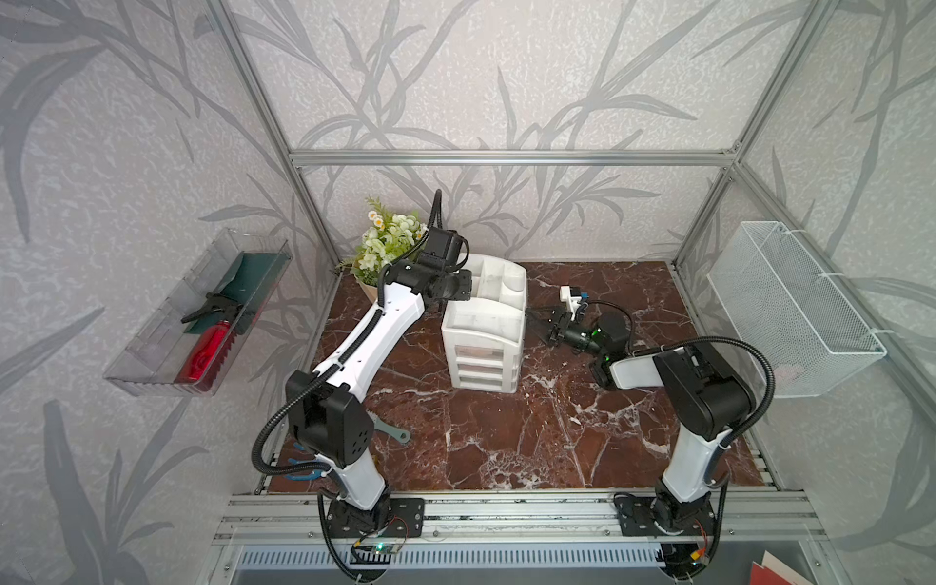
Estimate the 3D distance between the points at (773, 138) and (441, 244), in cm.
85.2
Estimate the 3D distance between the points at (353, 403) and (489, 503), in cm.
50.0
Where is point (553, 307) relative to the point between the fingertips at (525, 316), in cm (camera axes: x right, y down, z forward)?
5.7, -2.2, -5.8
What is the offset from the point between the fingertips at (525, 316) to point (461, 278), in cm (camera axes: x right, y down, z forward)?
-14.2, -8.5, -11.1
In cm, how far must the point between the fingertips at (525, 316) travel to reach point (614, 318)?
20.8
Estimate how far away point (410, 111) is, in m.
0.89
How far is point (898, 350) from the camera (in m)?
0.59
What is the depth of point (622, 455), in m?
0.84
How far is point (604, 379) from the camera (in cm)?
75.8
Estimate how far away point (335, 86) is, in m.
0.84
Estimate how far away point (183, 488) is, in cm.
66.6
